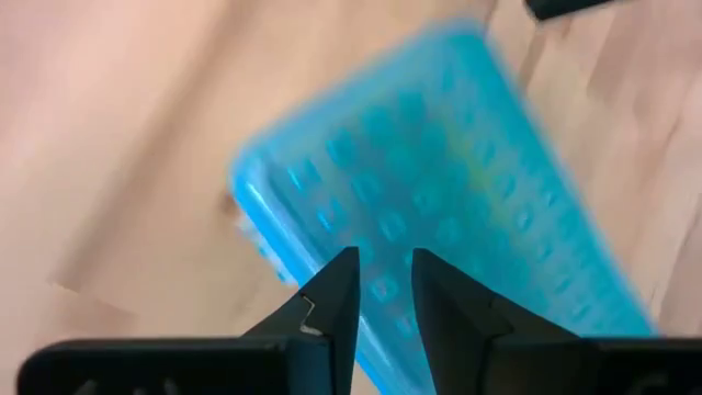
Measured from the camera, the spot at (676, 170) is 27.6cm away.
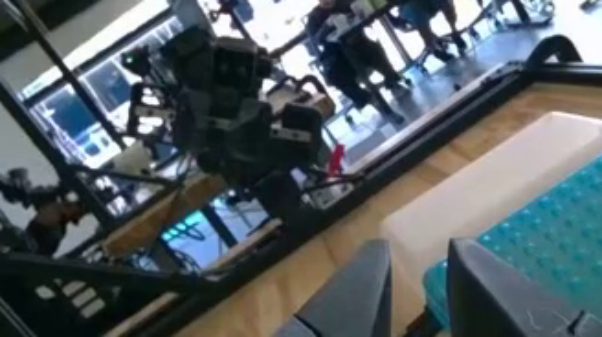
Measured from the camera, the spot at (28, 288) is 81.5cm away.
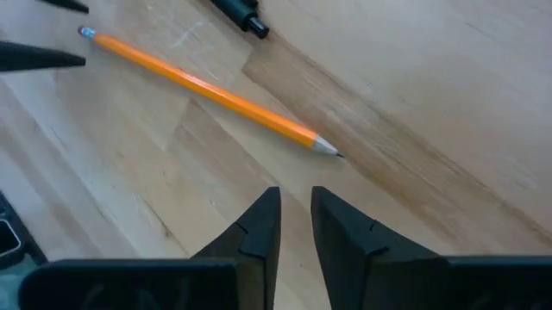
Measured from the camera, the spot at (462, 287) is 3.6cm away.
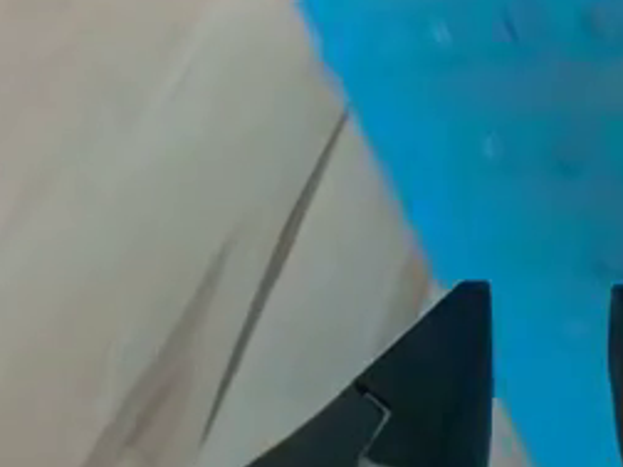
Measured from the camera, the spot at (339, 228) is 20.7cm away.
